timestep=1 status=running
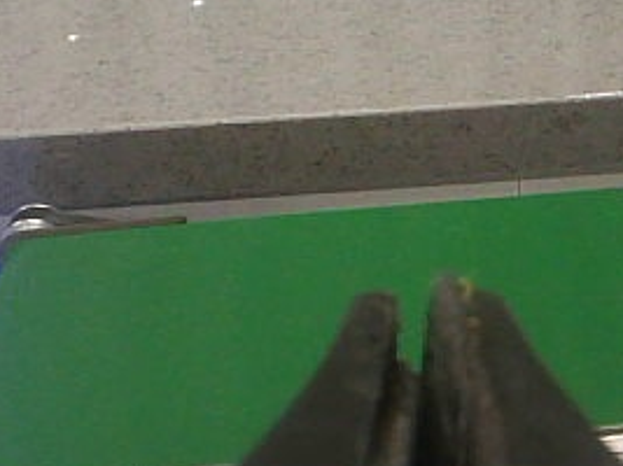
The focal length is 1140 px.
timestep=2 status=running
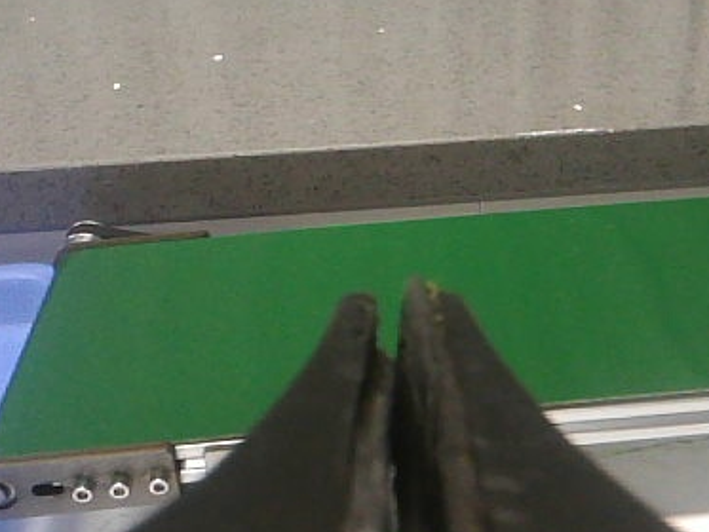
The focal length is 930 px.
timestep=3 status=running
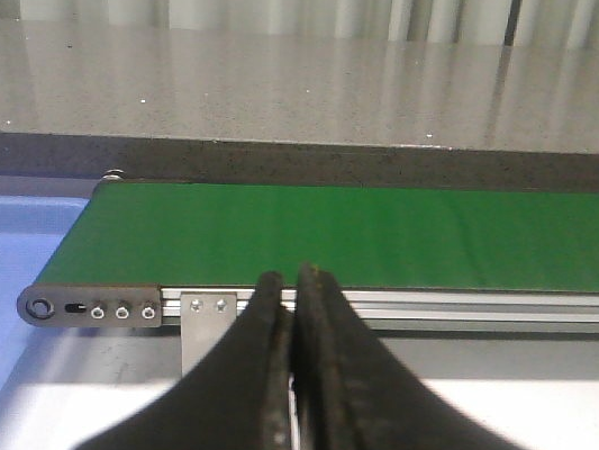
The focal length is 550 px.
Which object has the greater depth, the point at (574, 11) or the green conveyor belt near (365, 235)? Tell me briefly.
The point at (574, 11) is further away.

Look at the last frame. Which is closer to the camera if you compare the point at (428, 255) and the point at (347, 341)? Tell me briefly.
It looks like the point at (347, 341) is nearer.

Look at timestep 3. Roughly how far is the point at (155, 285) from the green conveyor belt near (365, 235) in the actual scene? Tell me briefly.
Roughly 6.0 inches.

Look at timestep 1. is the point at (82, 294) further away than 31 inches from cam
No.

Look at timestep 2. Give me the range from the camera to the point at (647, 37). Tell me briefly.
Maybe 25.7 inches.

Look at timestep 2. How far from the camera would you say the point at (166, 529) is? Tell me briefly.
Maybe 2.8 inches.

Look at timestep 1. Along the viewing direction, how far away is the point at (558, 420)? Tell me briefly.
3.6 inches from the camera.

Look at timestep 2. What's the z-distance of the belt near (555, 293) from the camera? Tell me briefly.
The belt near (555, 293) sits about 17.4 inches away.

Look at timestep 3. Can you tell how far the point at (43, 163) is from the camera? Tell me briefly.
I'd estimate 19.6 inches.

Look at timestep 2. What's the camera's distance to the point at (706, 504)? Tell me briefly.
16.9 inches or so.

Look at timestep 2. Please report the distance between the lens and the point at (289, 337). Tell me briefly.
It's roughly 17.0 inches from the lens.

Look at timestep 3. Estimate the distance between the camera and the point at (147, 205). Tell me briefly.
It's about 16.8 inches away.

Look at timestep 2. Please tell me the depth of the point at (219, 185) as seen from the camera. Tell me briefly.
About 21.3 inches.

